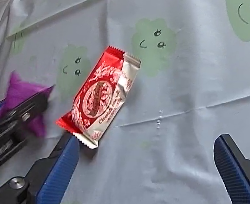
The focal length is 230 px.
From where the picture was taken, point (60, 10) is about 0.288 metres away.
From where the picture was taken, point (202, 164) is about 0.158 metres away.
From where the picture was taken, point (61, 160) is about 0.097 metres away.
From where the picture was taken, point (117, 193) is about 0.177 metres away.
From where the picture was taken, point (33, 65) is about 0.272 metres away.
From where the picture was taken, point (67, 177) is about 0.100 metres away.
